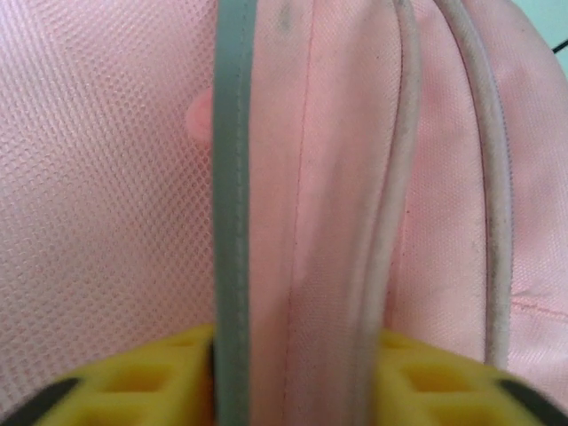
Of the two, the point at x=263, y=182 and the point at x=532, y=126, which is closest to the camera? the point at x=263, y=182
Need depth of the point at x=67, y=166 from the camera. 8.6 cm
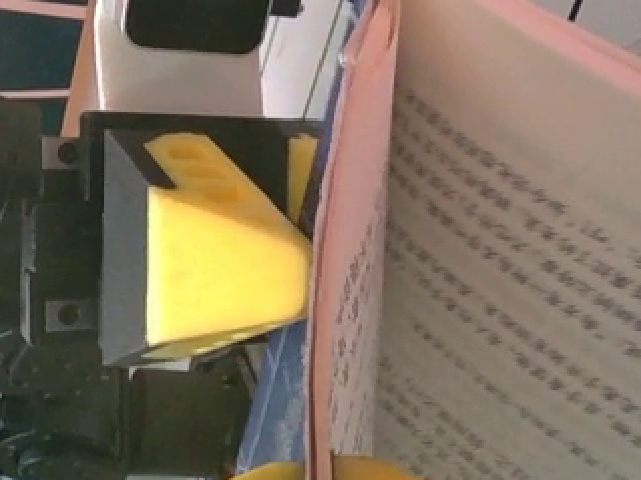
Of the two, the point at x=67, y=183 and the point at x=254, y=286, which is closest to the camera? the point at x=254, y=286
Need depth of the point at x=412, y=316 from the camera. 14.4 cm
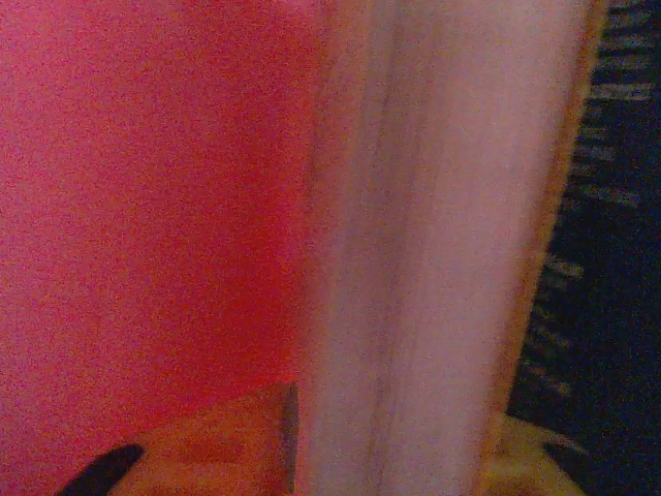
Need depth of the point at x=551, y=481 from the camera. 5.4 cm
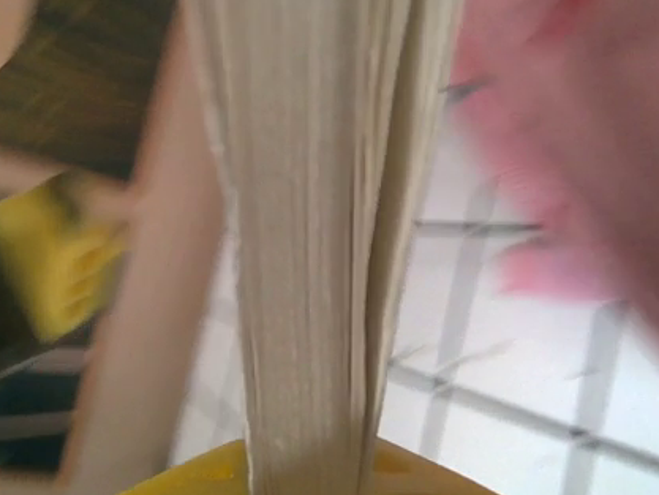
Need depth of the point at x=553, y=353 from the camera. 32.6 cm
